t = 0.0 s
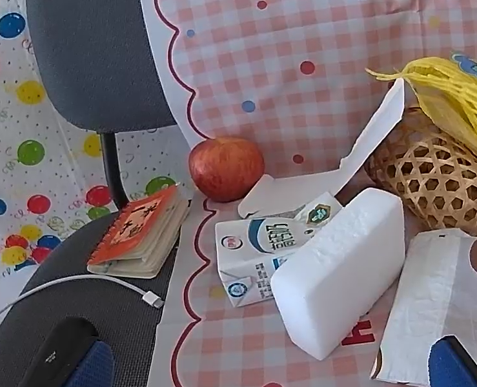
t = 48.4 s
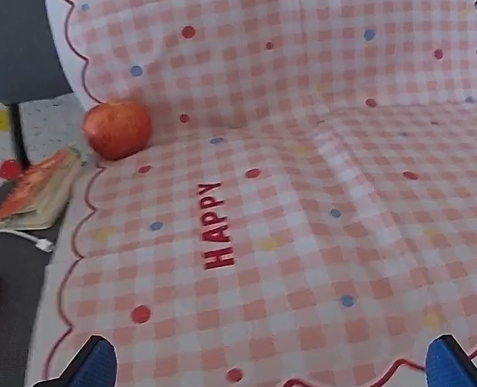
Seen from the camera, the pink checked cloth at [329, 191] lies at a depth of 344 millimeters.
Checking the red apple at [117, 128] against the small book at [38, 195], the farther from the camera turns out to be the red apple.
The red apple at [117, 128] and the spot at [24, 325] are 242 millimeters apart.
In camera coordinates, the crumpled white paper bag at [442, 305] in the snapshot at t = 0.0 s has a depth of 228 millimeters.
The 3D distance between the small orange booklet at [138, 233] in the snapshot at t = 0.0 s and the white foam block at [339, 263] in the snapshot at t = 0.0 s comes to 210 millimeters.
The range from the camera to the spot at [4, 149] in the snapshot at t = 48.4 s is 600 millimeters.
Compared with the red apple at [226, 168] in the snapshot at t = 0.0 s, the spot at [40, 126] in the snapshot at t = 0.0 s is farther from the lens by 154 millimeters.
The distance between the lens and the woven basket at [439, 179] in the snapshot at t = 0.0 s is 281 millimeters.
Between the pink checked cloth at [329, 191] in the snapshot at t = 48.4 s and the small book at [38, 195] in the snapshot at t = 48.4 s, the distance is 280 millimeters.
